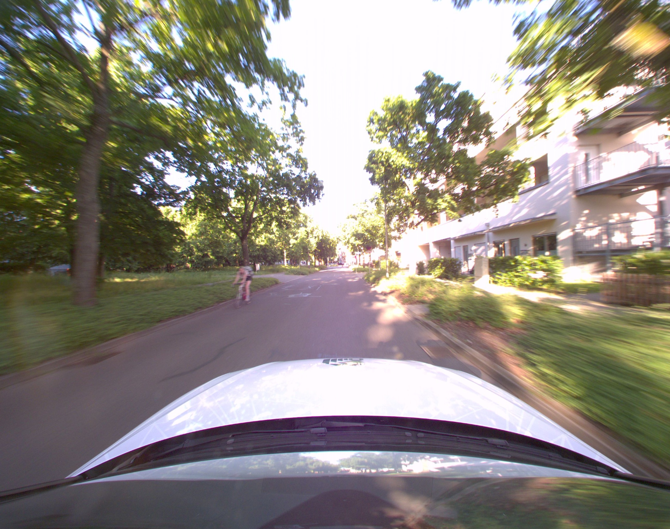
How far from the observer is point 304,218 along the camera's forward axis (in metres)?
48.0

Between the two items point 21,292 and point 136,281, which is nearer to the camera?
point 21,292

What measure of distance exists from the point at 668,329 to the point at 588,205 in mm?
13016

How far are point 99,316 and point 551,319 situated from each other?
30.5 feet

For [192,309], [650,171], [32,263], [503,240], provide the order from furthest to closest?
[32,263] > [503,240] > [650,171] > [192,309]

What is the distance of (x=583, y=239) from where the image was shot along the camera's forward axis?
12.0 meters

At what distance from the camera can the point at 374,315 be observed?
7387 mm

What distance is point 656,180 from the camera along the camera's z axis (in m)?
10.4

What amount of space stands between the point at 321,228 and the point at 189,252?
2440 centimetres

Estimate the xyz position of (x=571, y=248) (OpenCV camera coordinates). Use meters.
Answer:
(11.31, -0.68, 12.24)

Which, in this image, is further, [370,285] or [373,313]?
[370,285]

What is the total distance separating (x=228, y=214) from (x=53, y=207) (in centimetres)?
834

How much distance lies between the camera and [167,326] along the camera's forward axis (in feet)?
23.3

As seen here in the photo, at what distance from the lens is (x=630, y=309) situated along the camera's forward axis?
3334 millimetres

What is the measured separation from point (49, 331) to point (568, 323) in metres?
8.92

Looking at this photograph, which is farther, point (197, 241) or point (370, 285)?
point (197, 241)

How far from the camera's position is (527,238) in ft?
49.6

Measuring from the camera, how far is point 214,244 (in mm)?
38268

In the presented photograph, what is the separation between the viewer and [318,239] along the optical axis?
185ft

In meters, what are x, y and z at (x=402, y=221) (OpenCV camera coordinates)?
(4.08, -2.70, 16.37)

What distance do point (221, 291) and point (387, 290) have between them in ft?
26.1

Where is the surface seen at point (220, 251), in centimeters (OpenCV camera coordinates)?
(-1812, -174, 3799)

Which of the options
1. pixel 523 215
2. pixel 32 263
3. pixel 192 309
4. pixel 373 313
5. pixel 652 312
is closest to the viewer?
pixel 652 312
